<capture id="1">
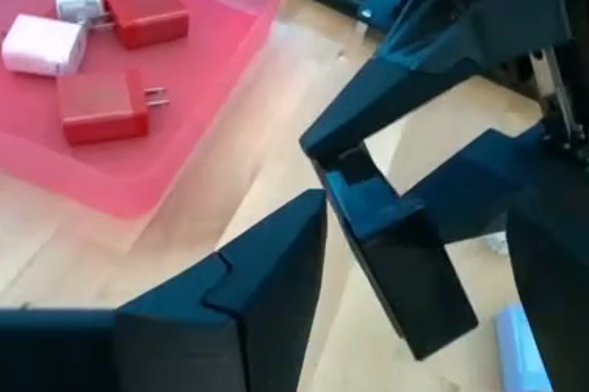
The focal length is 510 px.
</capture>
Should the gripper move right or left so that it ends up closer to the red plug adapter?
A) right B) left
B
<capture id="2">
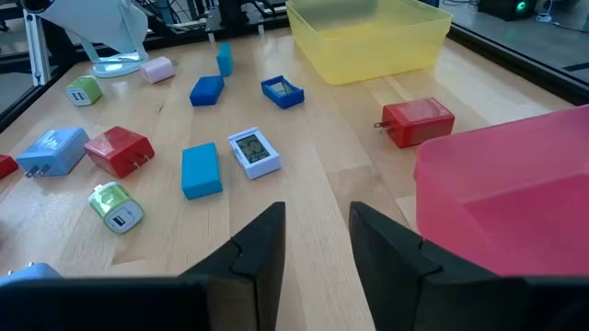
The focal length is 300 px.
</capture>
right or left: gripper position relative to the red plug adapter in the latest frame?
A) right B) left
A
